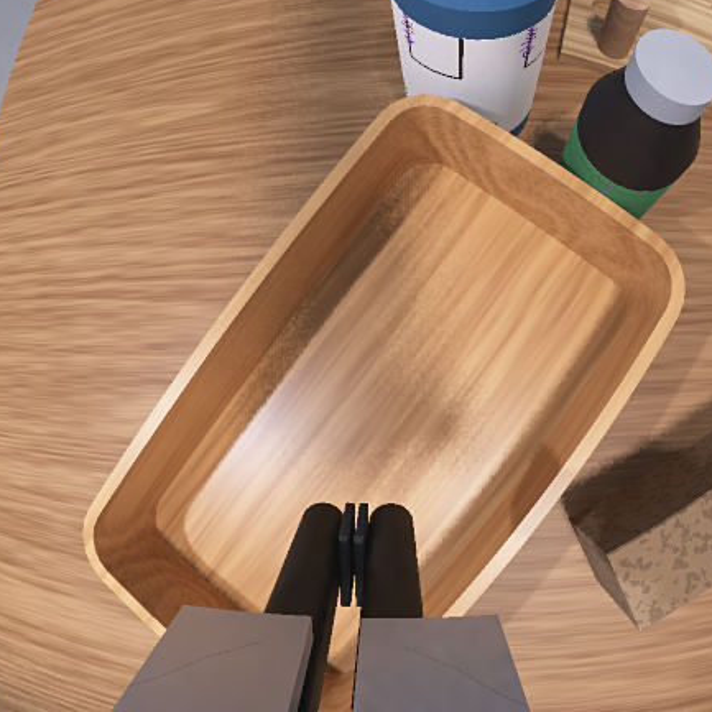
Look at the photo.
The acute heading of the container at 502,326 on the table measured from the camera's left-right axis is 52°.
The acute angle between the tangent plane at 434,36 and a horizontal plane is 90°.
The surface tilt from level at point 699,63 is 0°.
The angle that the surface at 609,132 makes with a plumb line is 24°.
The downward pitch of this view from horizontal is 79°.
